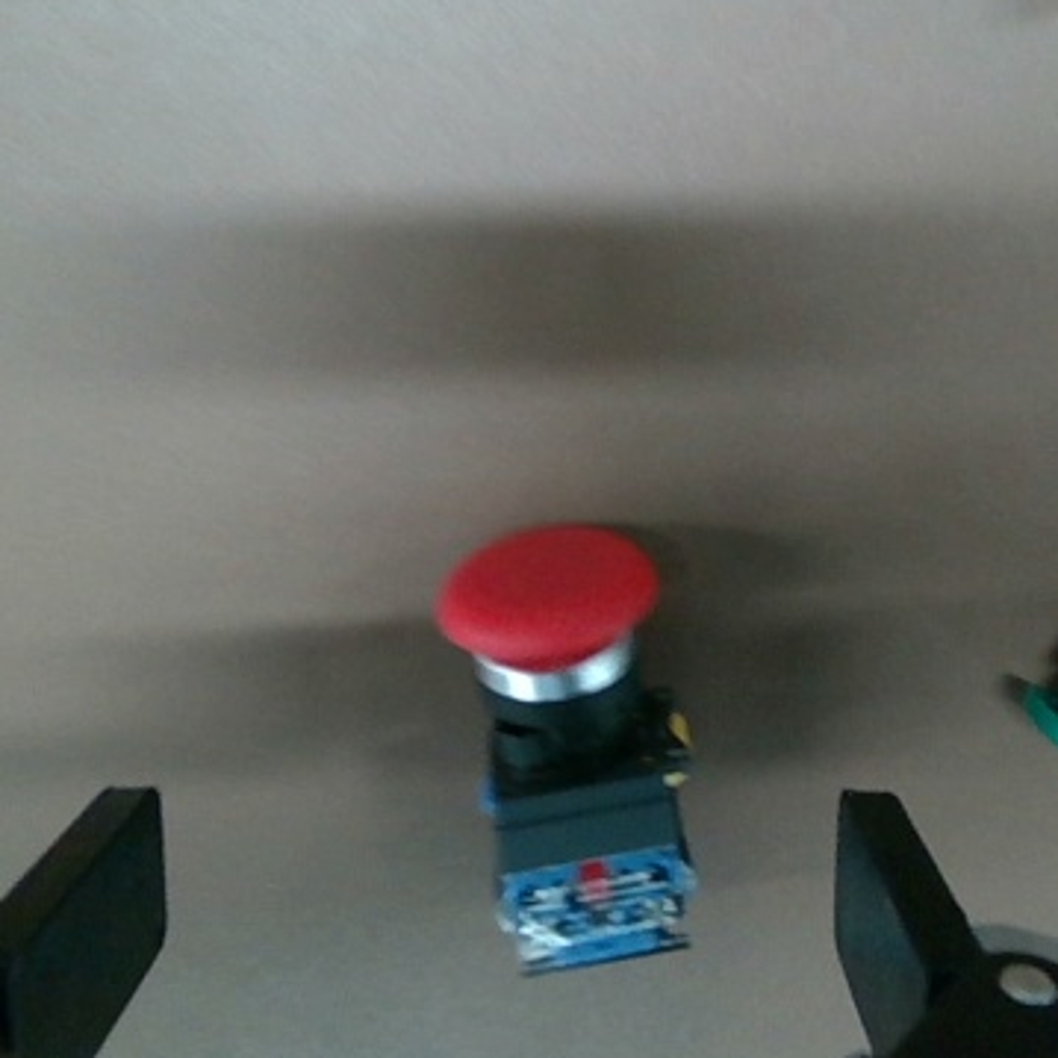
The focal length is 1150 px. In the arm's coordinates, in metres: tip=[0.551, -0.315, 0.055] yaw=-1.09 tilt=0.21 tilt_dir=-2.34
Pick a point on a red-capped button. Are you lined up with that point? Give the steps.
Red-capped button: pixel (543, 599)
Going straight down, the gripper lands at: (501, 689)
Gap right in the picture ≈ 0.008 m
Gap up in the picture ≈ 0.014 m
Picture right, in the arm's axes = (cos(yaw), sin(yaw)) = (cos(-1.09), sin(-1.09)) = (0.462, -0.887)
Picture up, in the arm's axes = (-sin(yaw), cos(yaw)) = (0.887, 0.462)
Move = gap right · picture right + gap up · picture up = 0.008 · (0.462, -0.887) + 0.014 · (0.887, 0.462) = (0.016, -0.001) m
New position = tip + move = (0.551, -0.315) + (0.016, -0.001) = (0.567, -0.316) m
Distance to move = √(0.016² + (-0.001)²) = 0.016 m
Lined up (within 0.02 m)? 0.016 < 0.02, so yes
